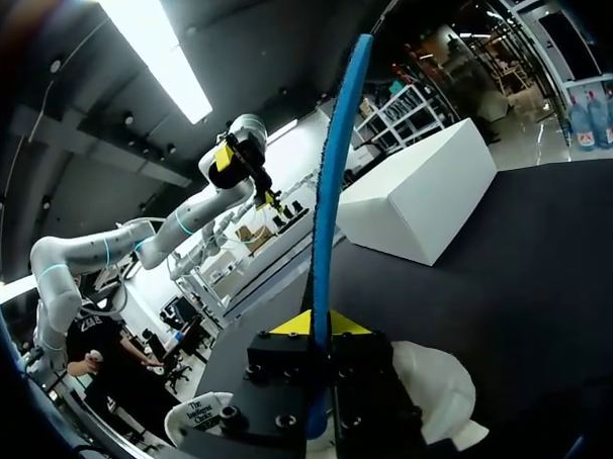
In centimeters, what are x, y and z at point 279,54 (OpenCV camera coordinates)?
(-55.3, -316.5, 285.1)

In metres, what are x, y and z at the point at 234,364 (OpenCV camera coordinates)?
(-0.205, 0.366, 0.473)

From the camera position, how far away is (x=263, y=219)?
4474mm

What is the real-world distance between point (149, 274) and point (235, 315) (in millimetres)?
5006

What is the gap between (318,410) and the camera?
78mm

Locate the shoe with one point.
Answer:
(438, 384)

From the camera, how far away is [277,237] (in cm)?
407.6

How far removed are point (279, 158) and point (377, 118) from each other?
238.5 cm

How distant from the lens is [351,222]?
1.643 ft

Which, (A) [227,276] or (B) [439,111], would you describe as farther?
(A) [227,276]

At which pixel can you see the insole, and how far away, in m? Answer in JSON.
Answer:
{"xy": [337, 157], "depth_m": 0.072}

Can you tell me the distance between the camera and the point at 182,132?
10.377 ft

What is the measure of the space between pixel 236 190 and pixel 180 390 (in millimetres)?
3940

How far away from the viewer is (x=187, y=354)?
363.4cm

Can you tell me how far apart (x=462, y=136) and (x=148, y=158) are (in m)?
3.649

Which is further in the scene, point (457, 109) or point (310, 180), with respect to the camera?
point (310, 180)

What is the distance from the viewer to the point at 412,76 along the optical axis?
7.216ft

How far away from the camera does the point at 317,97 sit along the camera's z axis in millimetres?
4553

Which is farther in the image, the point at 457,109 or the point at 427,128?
the point at 427,128
